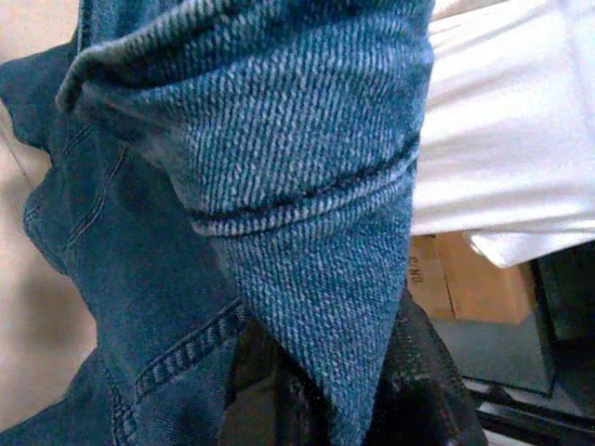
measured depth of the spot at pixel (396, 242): 6.2 cm
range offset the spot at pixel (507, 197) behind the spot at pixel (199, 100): 51.1 cm
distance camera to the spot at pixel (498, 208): 58.2 cm
